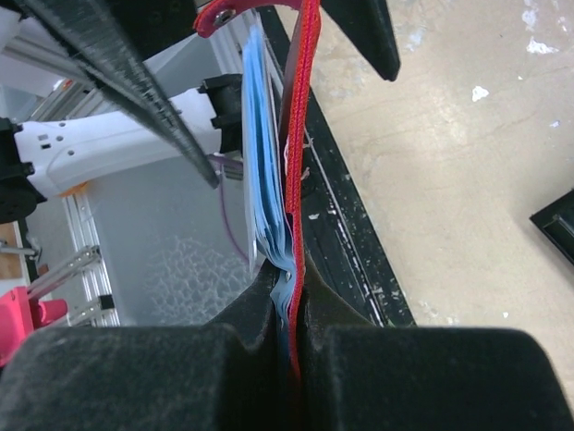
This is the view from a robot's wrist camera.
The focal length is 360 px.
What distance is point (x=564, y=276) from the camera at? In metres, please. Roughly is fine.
~0.37 m.
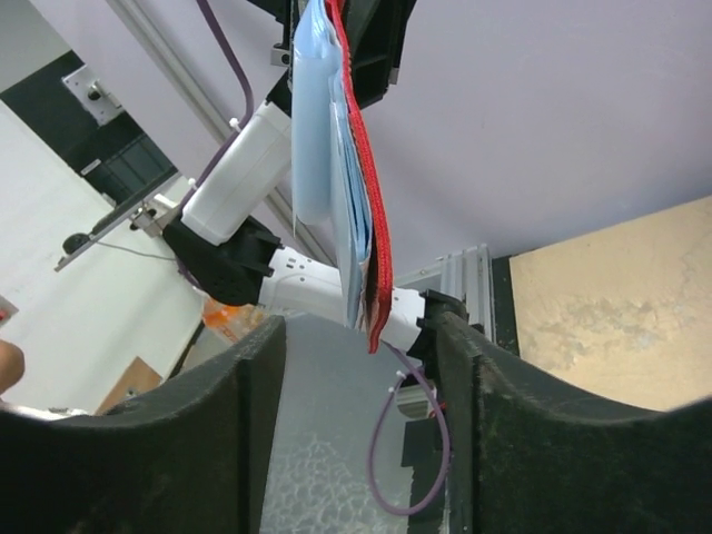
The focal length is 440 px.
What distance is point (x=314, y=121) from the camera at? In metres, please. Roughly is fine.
~0.16 m.
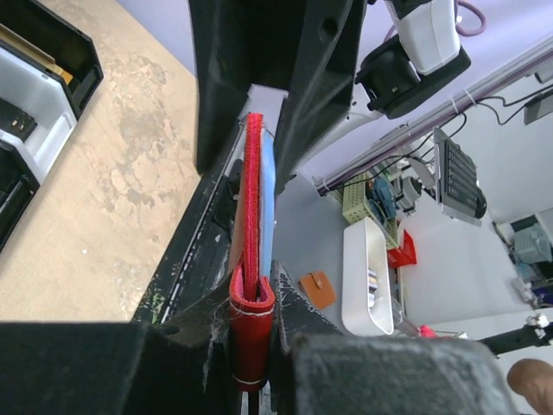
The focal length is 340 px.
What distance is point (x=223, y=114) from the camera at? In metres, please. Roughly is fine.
~0.19 m.
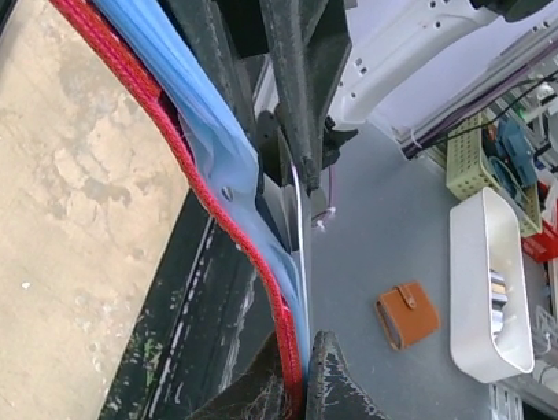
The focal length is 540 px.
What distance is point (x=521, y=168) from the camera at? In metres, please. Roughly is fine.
~1.04 m.
